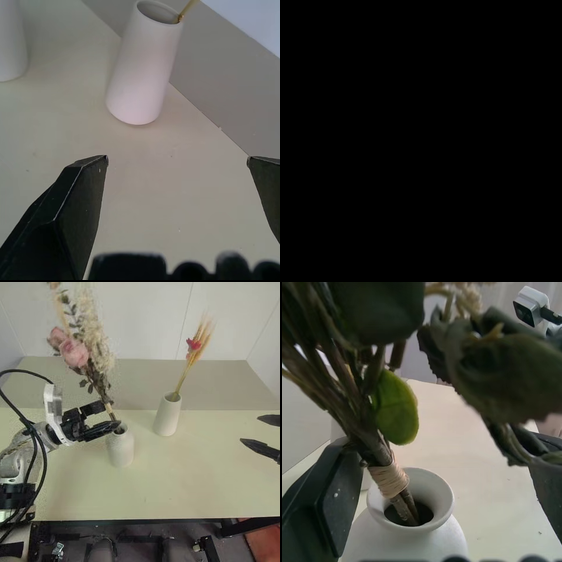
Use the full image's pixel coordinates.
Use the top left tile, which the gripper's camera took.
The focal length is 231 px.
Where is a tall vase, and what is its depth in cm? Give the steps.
Location: (142, 65)
Edge pixels: (118, 55), (171, 70)
Apparent size = sqrt((171 - 118)^2 + (70 - 55)^2) = 55 px
Real size: about 6.7 cm
Depth = focal length * real size / apparent size = 231 * 6.7 / 55 = 28.1 cm
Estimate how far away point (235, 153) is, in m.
0.378
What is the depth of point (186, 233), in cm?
26.0
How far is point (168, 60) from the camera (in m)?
0.263
